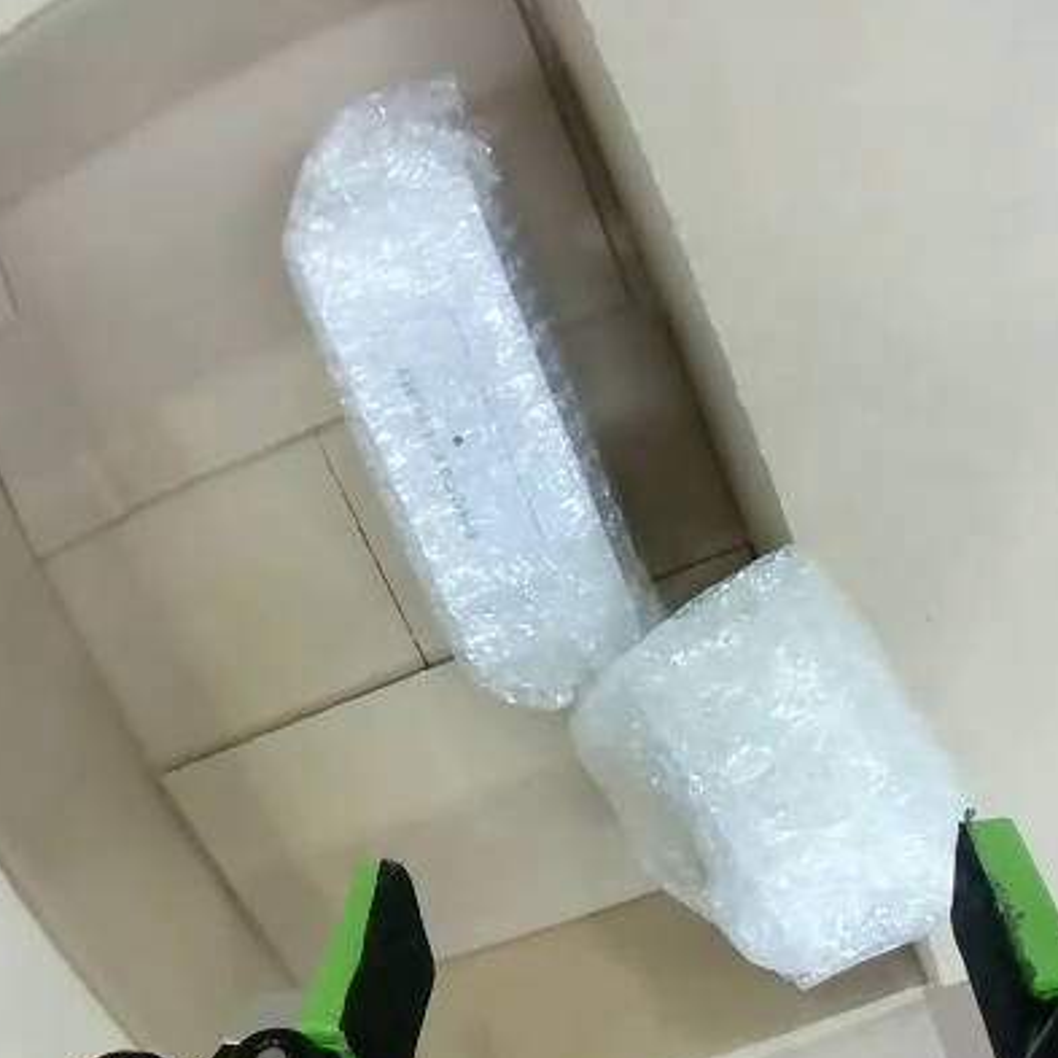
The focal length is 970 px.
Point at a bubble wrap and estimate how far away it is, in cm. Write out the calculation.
Pixel: (475, 445)
Edge pixels: (359, 443), (558, 368)
Size in the image = √((558 − 359)² + (443 − 368)²) = 213 px
True size ≈ 5.4 cm
Depth = focal length × true size / size in the image = 970 × 5.4 / 213 = 24.6 cm
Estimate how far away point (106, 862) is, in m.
0.300
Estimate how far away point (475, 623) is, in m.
0.258
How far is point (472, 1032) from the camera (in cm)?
34.2
